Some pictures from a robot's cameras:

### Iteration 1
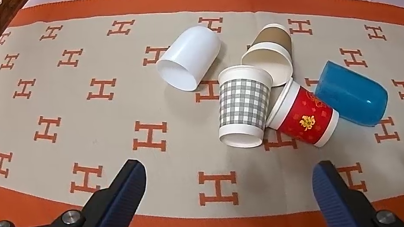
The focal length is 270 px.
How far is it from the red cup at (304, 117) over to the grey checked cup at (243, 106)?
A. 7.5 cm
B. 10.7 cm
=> A

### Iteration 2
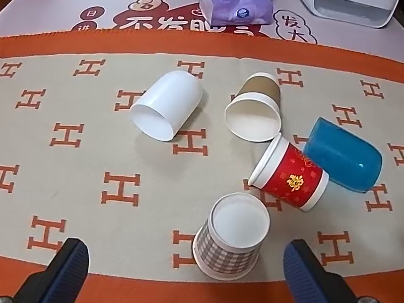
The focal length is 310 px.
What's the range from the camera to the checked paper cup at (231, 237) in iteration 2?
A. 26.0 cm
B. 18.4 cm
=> A
